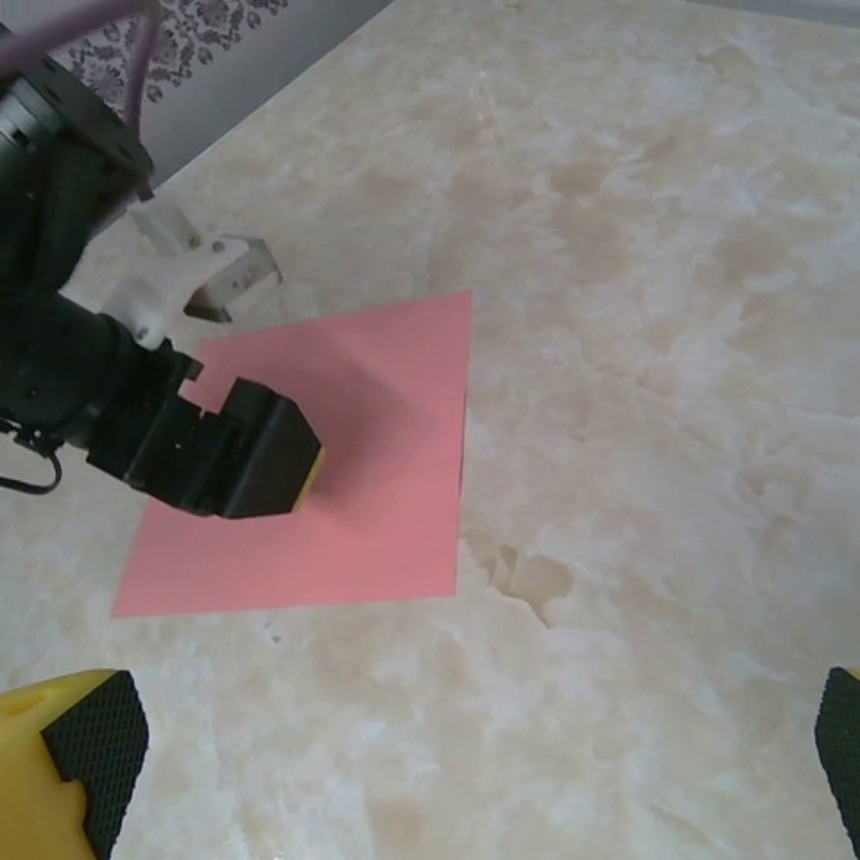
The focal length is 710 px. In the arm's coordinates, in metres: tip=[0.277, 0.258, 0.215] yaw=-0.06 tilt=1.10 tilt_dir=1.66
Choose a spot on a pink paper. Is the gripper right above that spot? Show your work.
Pink paper: at (377, 377)
Spot straight below the gripper: (644, 853)
Error right in the image: about -0.121 m
Error up in the image: about 0.249 m
Image right, in the arm's axes = (cos(yaw), sin(yaw)) = (cos(-0.06), sin(-0.06)) = (0.998, -0.060)
Image up, in the arm's axes = (-sin(yaw), cos(yaw)) = (0.060, 0.998)
Move = error right * image right + error up * image up = -0.121 * (0.998, -0.060) + 0.249 * (0.060, 0.998) = (-0.106, 0.256) m
Goal = tip + move = (0.277, 0.258) + (-0.106, 0.256) = (0.171, 0.514) m
Length of the move = sqrt((-0.106)^2 + 0.256^2) = 0.277 m
Lined up (within 0.02 m)? 0.277 >= 0.02, so no
